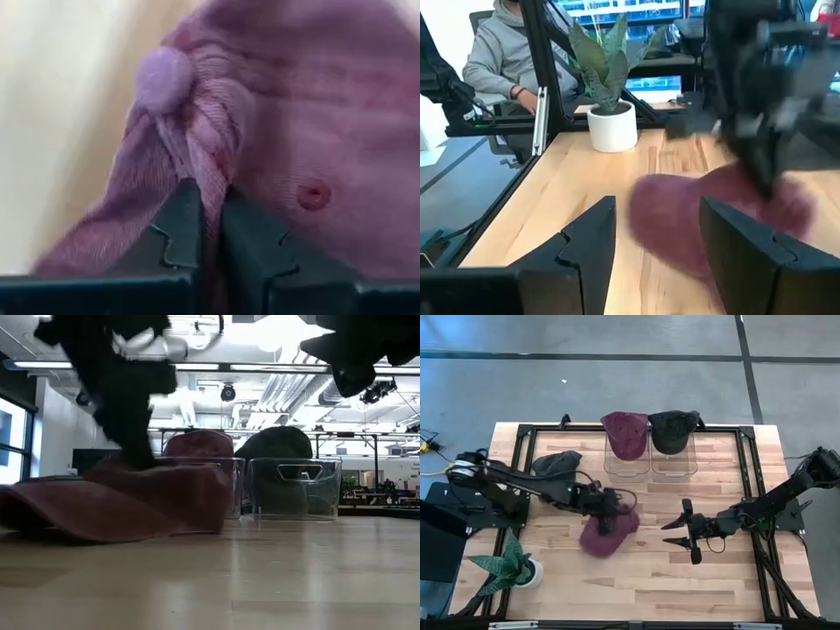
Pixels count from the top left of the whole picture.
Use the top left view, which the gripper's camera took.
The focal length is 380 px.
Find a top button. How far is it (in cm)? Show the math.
Location: (163, 79)
Edge pixels: (150, 112), (177, 50)
Apparent size = √((177 − 150)² + (112 − 50)²) = 68 px
Real size ≈ 2.1 cm
Depth = focal length × real size ÷ apparent size = 380 × 2.1 ÷ 68 = 11.7 cm
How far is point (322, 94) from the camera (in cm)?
13.8
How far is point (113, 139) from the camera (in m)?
0.162
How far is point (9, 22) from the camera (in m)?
0.168
